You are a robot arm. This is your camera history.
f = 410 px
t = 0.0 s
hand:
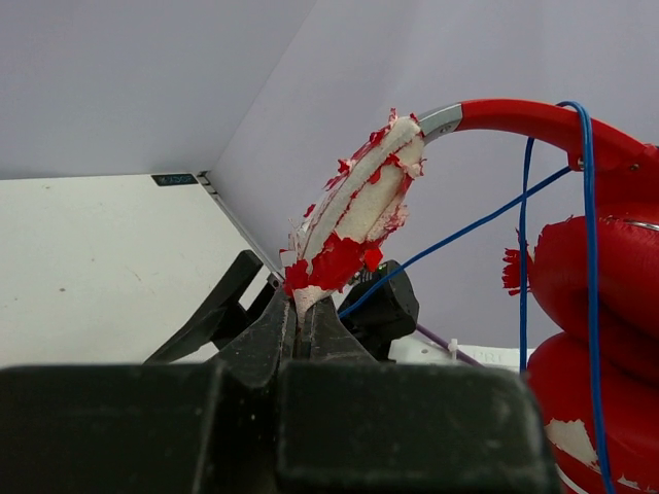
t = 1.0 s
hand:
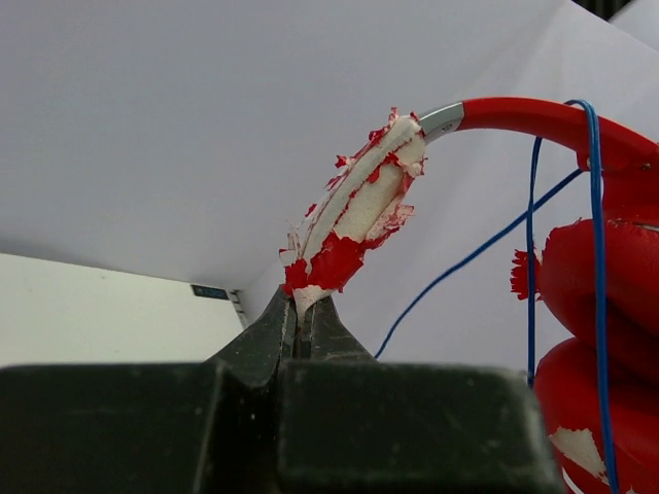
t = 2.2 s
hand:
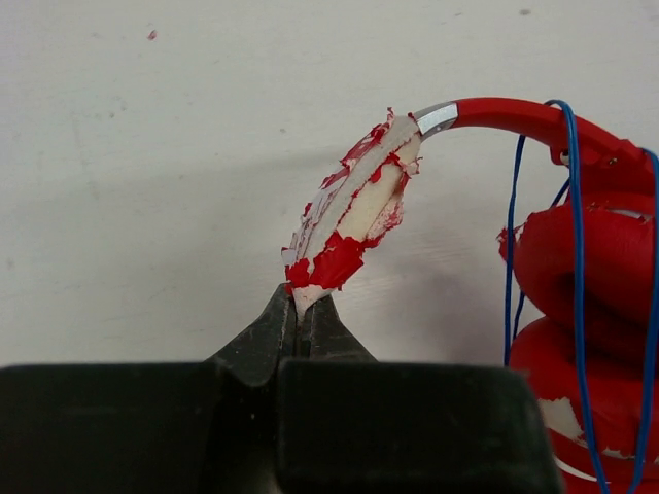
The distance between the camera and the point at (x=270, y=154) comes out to 27.1 cm.
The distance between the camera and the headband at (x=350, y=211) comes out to 12.3 cm.
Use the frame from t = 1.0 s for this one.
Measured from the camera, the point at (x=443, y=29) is 70.5 cm away.
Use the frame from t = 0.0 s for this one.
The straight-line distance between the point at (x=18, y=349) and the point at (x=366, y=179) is 54.3 cm.
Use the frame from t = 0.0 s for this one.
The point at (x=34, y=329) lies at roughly 50.8 cm from the camera.
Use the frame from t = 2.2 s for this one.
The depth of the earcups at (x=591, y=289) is 14.8 cm.
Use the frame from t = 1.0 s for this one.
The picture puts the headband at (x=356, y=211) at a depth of 12.2 cm.
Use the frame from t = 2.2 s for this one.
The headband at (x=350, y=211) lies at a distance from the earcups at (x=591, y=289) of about 9.8 cm.
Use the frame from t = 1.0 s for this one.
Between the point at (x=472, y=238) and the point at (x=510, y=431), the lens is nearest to the point at (x=510, y=431).
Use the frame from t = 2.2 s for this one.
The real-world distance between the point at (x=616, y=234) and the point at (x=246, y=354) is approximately 12.9 cm.
